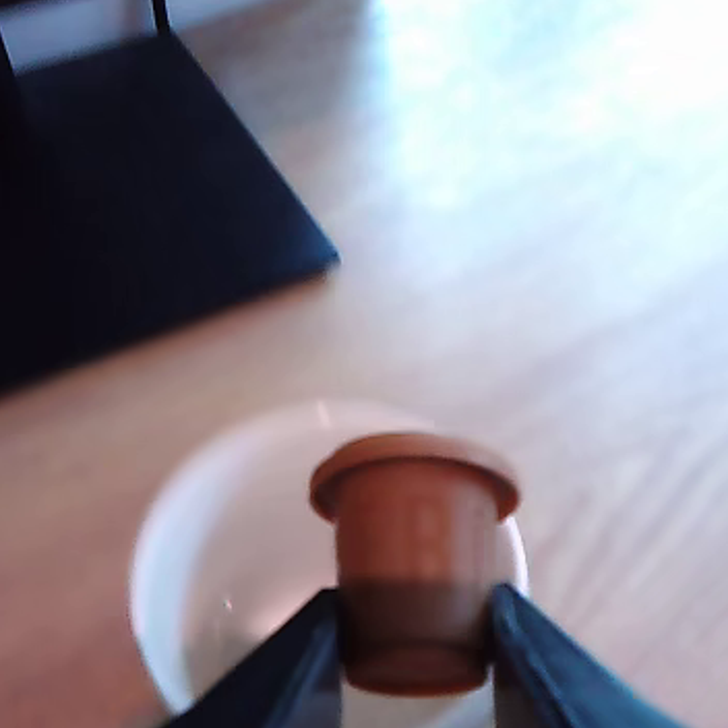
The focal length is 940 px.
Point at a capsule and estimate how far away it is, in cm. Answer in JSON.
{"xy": [412, 557], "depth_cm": 11.8}
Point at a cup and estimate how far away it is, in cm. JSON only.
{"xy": [189, 600], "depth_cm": 21.2}
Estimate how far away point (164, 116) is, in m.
0.435
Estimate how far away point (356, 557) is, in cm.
12.1
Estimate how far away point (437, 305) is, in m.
0.362
